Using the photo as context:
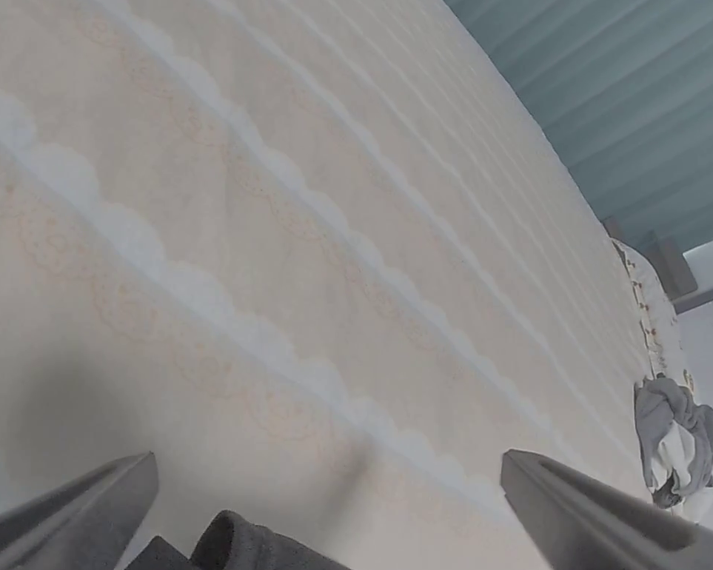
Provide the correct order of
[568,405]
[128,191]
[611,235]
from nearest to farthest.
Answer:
[128,191], [568,405], [611,235]

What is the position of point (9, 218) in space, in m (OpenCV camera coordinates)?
(-0.098, -0.018, 0.083)

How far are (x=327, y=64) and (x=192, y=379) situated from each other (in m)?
0.23

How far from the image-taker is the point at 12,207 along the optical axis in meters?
0.08

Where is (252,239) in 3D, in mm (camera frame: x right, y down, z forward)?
(-41, -18, 146)

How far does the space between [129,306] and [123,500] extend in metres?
0.06

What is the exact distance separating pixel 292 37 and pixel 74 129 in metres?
0.18

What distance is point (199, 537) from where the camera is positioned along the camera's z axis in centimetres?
9.0

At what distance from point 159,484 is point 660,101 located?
169.3 cm

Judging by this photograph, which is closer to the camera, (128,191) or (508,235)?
(128,191)

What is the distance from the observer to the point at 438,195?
284mm

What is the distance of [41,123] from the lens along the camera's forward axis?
0.10m

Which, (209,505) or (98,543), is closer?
(98,543)

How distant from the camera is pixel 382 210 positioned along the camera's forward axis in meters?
0.22

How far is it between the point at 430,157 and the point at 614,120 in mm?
1389

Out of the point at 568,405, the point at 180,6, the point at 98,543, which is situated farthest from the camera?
the point at 568,405

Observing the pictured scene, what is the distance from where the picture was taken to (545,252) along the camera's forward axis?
1.491 feet

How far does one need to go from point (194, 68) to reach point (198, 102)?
22 mm

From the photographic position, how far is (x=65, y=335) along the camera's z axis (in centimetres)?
8.7

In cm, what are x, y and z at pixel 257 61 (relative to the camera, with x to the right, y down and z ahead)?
(-5.4, -12.5, 19.0)

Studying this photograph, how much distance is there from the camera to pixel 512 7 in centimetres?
108.3

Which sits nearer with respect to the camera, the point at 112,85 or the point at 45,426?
the point at 45,426

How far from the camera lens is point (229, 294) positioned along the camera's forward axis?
130mm
